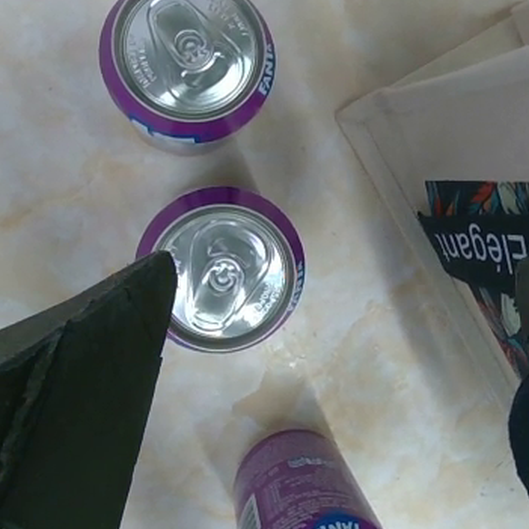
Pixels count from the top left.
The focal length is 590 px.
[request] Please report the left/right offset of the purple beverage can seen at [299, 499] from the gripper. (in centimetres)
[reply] 2.0 to the left
